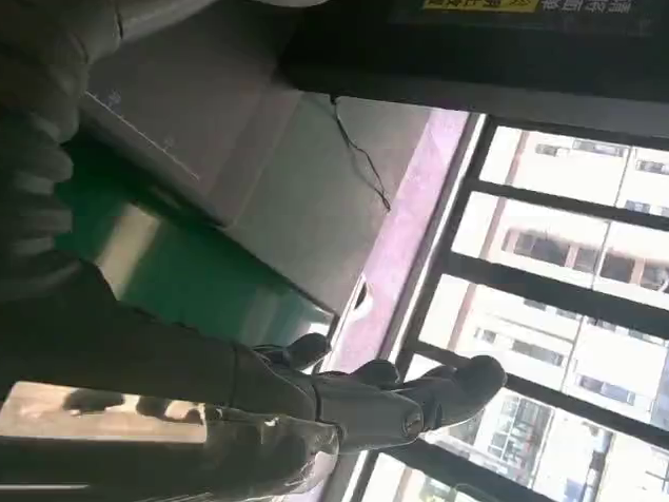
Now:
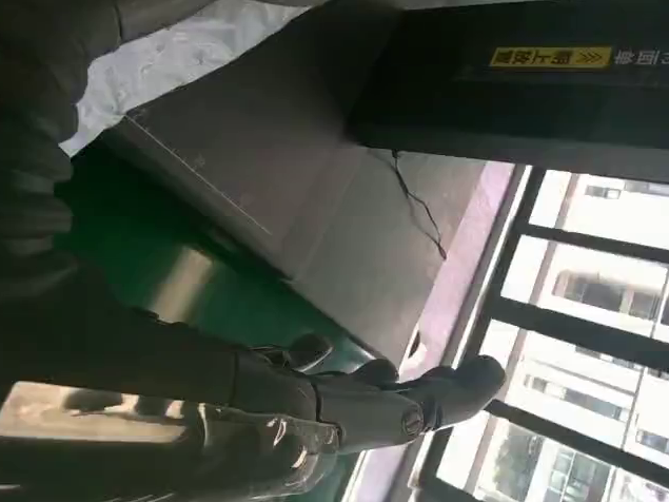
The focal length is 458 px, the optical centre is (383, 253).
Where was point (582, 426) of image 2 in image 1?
[528, 373]
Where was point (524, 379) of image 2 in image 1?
[474, 331]
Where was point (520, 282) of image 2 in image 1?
[471, 237]
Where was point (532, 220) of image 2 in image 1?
[483, 177]
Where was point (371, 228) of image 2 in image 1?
[311, 177]
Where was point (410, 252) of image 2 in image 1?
[353, 203]
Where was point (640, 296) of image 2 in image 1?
[583, 251]
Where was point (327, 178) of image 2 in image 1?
[260, 122]
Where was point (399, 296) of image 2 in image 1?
[343, 247]
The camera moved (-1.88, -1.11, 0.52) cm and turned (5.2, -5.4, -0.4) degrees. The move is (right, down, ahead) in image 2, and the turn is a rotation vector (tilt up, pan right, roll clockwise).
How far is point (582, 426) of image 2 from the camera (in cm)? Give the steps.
Match in image 1: (528, 373)
Lens distortion: small
Without the rotation = (528, 373) rotated by (-5.2, 5.4, 0.4) degrees = (581, 425)
Parallax in x = 581 - 582 = -1 px, too small to triangulate
Depth: about 245.8 cm
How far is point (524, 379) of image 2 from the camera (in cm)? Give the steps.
Match in image 1: (474, 331)
Lens distortion: small
Without the rotation = (474, 331) rotated by (-5.2, 5.4, 0.4) degrees = (522, 378)
Parallax in x = 522 - 524 = -2 px, too small to triangulate
Depth: about 268.8 cm
